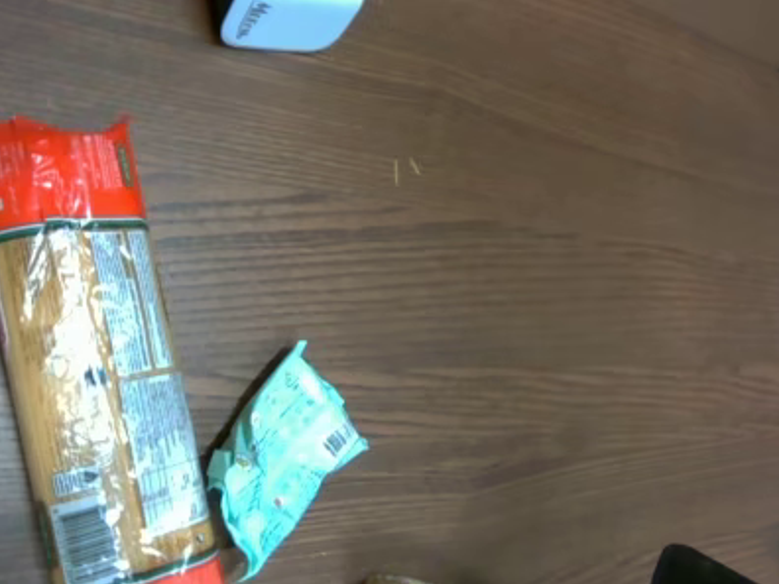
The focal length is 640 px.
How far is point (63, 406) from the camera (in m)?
0.312
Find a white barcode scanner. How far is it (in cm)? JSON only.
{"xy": [309, 26], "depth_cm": 41.1}
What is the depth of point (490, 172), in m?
0.520
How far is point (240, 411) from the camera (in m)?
0.389
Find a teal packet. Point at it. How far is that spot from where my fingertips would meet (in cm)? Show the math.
Where the fingertips would meet: at (294, 579), depth ≈ 9.5 cm
Teal packet: at (292, 443), depth ≈ 37.4 cm
Forward = object depth - fingertip depth = 37.4 - 9.5 = 27.9 cm
Right of the fingertips ≈ -0.4 cm
Down from the fingertips ≈ 1.9 cm
Distance = √(forward² + right² + down²) = √(27.9² + (-0.4)² + 1.9²) = 28.0 cm
